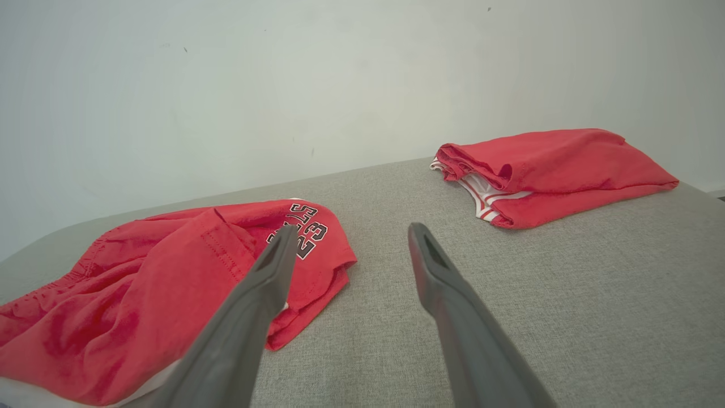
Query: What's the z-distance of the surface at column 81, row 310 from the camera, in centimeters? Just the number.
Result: 20.3
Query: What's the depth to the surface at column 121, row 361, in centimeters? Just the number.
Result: 17.9
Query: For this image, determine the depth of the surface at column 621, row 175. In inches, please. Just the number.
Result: 11.1
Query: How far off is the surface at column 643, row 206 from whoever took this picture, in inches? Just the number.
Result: 10.2
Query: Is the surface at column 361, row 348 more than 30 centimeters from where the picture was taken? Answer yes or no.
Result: no
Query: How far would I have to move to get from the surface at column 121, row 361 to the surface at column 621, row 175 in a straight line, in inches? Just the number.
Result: 18.5
